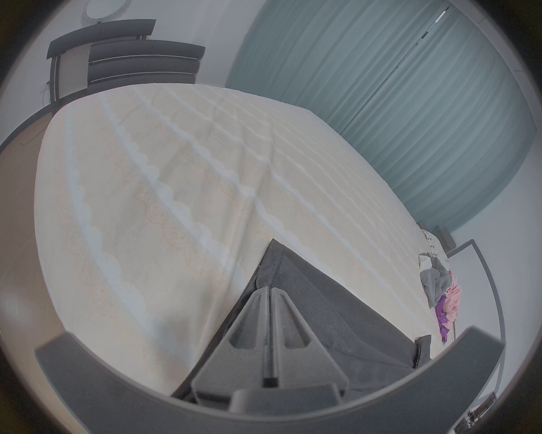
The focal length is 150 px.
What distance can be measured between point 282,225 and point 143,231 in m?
0.144

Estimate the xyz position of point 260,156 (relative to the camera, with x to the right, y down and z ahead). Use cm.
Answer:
(-1.5, -10.0, 23.5)

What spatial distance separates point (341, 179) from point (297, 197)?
0.235 meters

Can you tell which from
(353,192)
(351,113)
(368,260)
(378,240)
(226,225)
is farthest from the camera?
(351,113)

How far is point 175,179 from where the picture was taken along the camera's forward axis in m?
0.138

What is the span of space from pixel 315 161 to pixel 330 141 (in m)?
0.417

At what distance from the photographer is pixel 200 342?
77 mm

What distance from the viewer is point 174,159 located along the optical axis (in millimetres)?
150

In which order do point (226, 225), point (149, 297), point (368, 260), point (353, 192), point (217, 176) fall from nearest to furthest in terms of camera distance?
point (149, 297) < point (226, 225) < point (217, 176) < point (368, 260) < point (353, 192)

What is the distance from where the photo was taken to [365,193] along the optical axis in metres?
0.433

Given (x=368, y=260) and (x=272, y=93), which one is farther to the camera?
(x=272, y=93)

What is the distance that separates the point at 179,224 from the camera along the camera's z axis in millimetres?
118

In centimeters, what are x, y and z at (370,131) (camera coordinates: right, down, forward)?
(93.4, -79.3, 106.9)

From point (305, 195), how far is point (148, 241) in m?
0.219

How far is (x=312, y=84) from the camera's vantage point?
1.109 metres

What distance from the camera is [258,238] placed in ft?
0.499

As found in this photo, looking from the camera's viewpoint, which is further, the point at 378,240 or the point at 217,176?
the point at 378,240

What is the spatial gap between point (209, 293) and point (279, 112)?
628 mm

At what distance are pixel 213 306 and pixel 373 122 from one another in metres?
1.638

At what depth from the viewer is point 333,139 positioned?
2.383 ft

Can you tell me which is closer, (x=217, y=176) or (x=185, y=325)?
(x=185, y=325)

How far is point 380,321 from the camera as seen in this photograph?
146 millimetres

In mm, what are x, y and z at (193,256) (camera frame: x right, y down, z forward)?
(-63, 33, 111)
